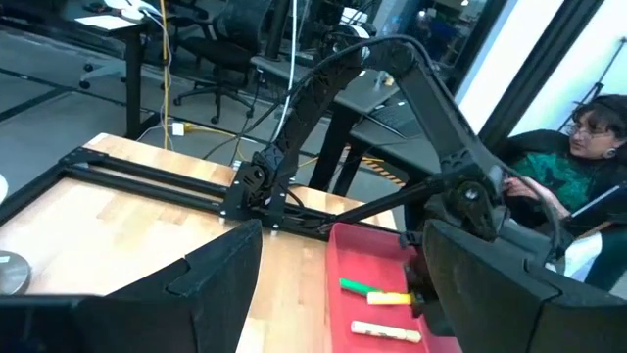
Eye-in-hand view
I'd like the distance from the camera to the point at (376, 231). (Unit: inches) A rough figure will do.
26 inches or so.
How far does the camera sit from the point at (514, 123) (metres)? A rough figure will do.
Roughly 0.50 metres from the viewpoint.
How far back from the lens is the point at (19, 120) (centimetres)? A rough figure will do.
The camera is 185 centimetres from the point at (19, 120).
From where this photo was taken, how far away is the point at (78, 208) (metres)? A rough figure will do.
Its depth is about 0.56 metres.
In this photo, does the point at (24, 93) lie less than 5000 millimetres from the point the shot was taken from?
Yes
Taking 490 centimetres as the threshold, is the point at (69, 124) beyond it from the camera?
No
